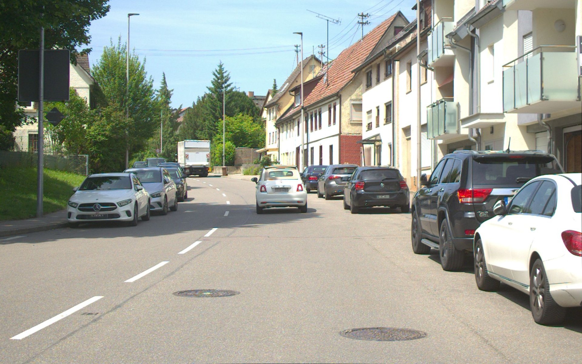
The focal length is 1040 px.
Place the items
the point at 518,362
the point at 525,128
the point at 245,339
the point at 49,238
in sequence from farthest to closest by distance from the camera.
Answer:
the point at 525,128, the point at 49,238, the point at 245,339, the point at 518,362

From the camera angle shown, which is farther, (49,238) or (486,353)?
(49,238)

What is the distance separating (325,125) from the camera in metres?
68.1

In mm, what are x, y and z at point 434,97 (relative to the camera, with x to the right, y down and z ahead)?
(6081, -3349, 43363)

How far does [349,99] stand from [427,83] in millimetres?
19547

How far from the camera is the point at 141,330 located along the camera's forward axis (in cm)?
986

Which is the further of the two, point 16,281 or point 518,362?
point 16,281

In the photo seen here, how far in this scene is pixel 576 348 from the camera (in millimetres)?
8922

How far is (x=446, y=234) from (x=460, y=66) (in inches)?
937

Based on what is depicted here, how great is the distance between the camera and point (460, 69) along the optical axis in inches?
1552

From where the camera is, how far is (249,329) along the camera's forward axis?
10.0 m

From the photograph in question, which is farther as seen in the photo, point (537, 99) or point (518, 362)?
point (537, 99)

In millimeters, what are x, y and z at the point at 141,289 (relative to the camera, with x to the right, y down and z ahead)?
(-1856, 1388, 13088)

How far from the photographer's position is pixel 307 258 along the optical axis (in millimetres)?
17885

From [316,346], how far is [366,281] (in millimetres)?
5246

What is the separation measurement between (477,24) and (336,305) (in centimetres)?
2269

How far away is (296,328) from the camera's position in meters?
10.0

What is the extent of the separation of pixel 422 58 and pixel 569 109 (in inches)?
850

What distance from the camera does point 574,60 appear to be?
23.7m

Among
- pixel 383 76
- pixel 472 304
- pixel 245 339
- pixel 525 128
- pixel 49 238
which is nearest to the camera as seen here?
pixel 245 339

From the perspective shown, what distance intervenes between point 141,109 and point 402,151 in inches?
653

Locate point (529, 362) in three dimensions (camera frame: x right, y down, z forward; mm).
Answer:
(1917, 1459, 8294)

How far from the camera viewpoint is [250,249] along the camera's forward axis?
64.9ft
